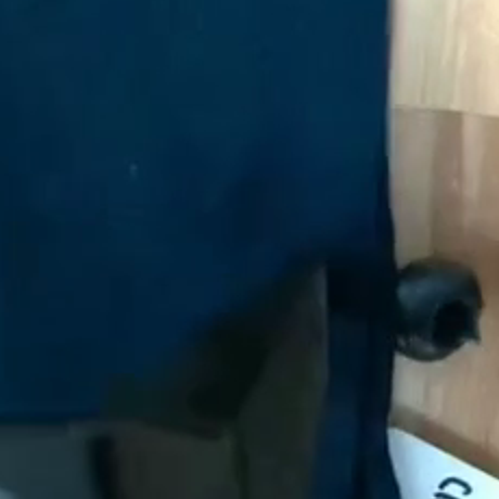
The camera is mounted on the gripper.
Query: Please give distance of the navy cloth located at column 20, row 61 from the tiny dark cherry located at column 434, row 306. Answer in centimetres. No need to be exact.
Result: 7 centimetres
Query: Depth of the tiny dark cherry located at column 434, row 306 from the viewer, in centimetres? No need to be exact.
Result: 10 centimetres
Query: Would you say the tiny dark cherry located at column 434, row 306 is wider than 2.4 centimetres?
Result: No
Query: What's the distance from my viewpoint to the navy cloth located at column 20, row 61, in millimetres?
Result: 104 millimetres
